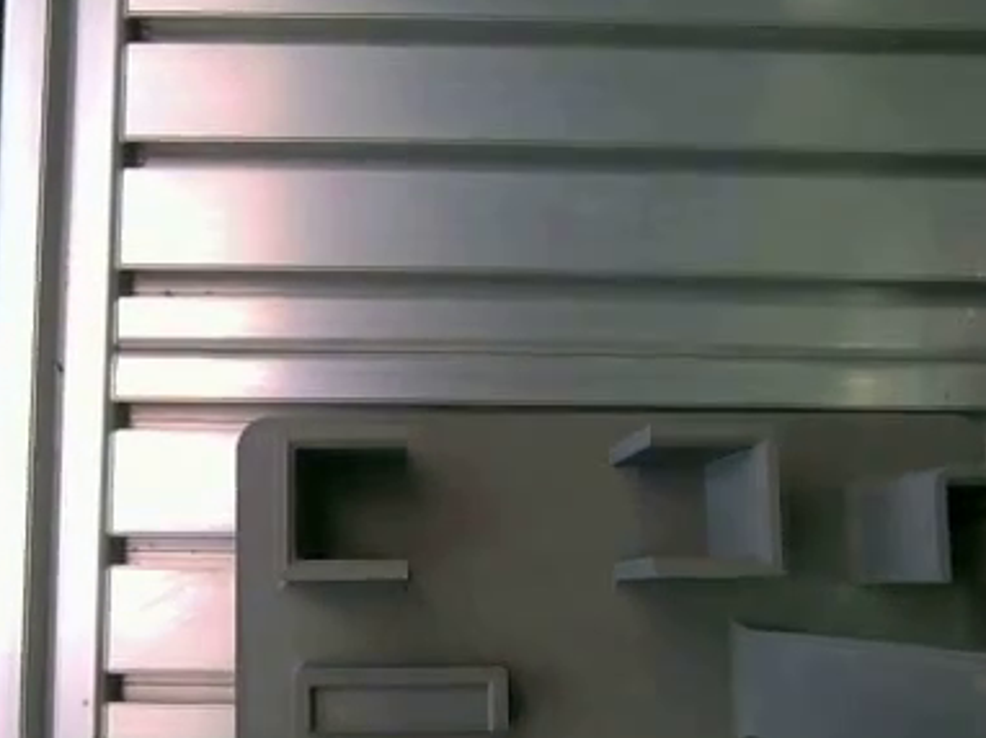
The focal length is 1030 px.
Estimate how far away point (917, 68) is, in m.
0.313
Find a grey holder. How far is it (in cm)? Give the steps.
Position in the image: (943, 525)
Opposite edges: (949, 468), (949, 581)
Span in pixels = 581 - 468 = 113 px
Real span ≈ 2.9 cm
Distance = focal length · real span / span in pixels = 1030 · 2.9 / 113 = 26.4 cm
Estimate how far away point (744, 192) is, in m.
0.310
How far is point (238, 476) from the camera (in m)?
0.299
